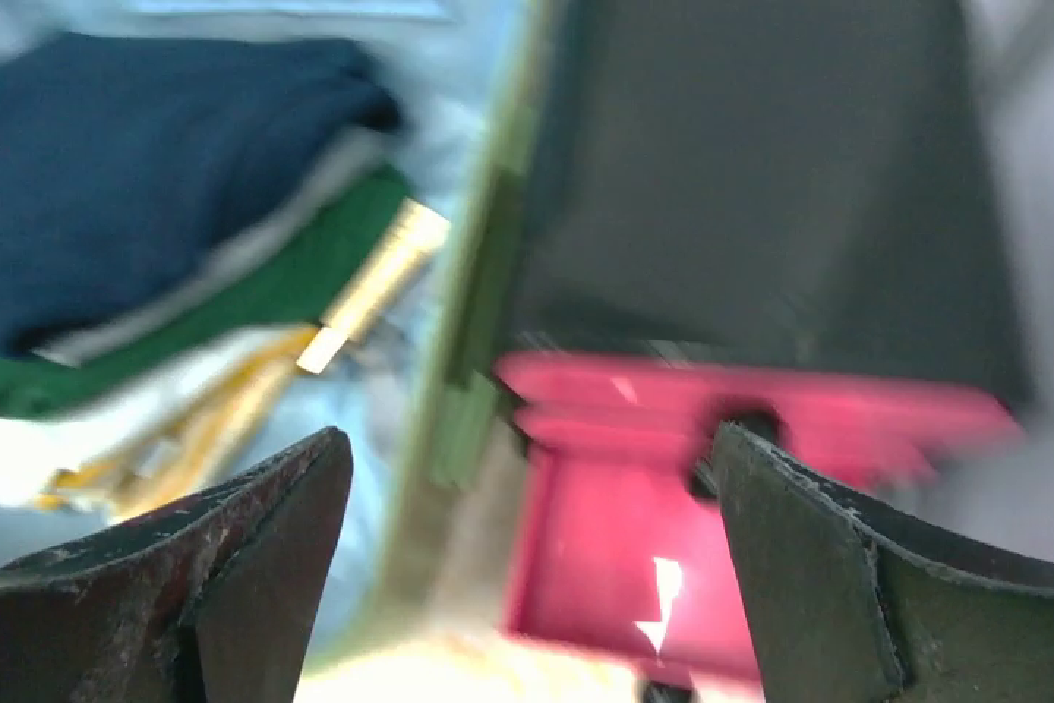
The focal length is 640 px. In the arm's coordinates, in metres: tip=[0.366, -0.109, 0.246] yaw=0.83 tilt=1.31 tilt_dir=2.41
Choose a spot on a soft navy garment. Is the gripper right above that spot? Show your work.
Soft navy garment: pixel (120, 147)
Where the gripper would land: (556, 560)
Offset right in the image ≈ -0.219 m
Offset up in the image ≈ 0.190 m
Image right, in the arm's axes = (cos(yaw), sin(yaw)) = (cos(0.83), sin(0.83)) = (0.675, 0.738)
Image up, in the arm's axes = (-sin(yaw), cos(yaw)) = (-0.738, 0.675)
Move = offset right * image right + offset up * image up = -0.219 * (0.675, 0.738) + 0.190 * (-0.738, 0.675) = (-0.288, -0.033) m
Goal = tip + move = (0.366, -0.109) + (-0.288, -0.033) = (0.078, -0.142) m
Distance to move = sqrt((-0.288)^2 + (-0.033)^2) = 0.290 m
Lined up (within 0.02 m)? 0.290 >= 0.02, so no
